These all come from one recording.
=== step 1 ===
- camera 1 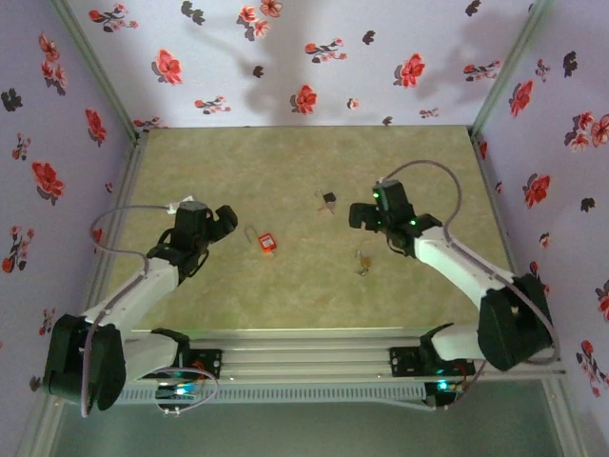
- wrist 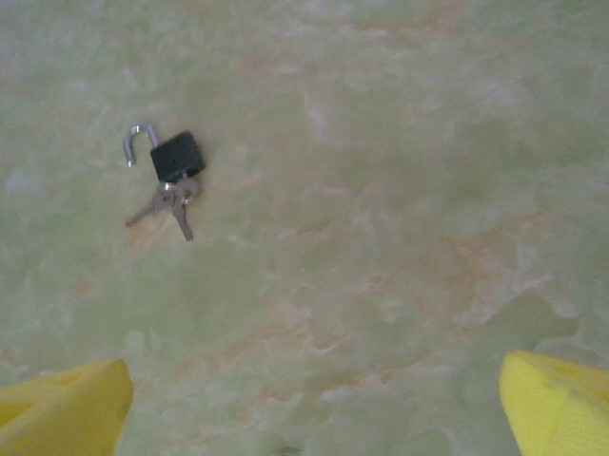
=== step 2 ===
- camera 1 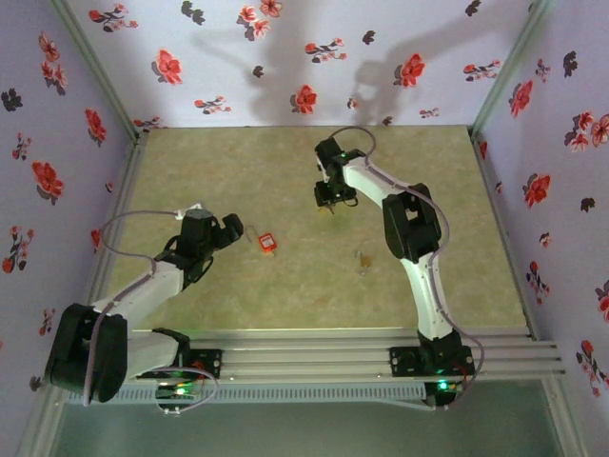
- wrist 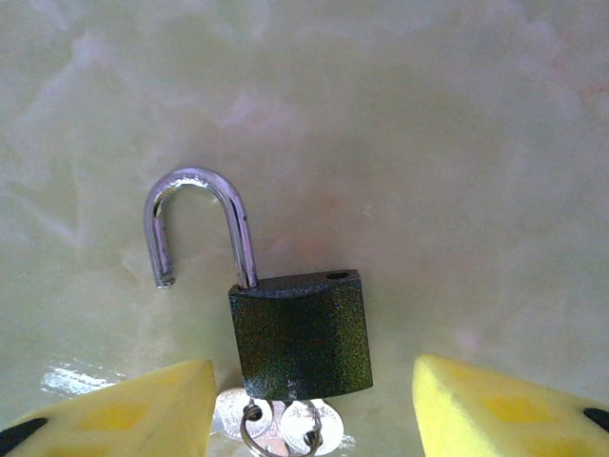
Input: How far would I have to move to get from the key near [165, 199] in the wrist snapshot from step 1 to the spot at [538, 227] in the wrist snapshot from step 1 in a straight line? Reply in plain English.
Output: In the real scene, the key near [165, 199] in the wrist snapshot from step 1 and the spot at [538, 227] in the wrist snapshot from step 1 are separated by 0.233 meters, point to point.
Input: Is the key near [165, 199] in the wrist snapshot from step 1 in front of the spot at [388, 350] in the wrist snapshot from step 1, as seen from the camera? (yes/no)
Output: no
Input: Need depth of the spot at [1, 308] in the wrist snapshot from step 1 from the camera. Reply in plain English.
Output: From where the picture was taken, the spot at [1, 308] in the wrist snapshot from step 1 is about 0.249 meters away.
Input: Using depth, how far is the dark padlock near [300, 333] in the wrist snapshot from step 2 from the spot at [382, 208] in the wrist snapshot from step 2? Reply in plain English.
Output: Going straight from the dark padlock near [300, 333] in the wrist snapshot from step 2 to the spot at [382, 208] in the wrist snapshot from step 2 covers 0.037 meters.
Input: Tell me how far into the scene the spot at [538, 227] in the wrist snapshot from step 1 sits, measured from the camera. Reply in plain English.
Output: The distance from the camera to the spot at [538, 227] in the wrist snapshot from step 1 comes out to 0.211 meters.
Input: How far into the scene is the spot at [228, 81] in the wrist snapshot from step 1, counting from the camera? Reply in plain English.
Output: From where the picture was taken, the spot at [228, 81] in the wrist snapshot from step 1 is about 0.274 meters away.
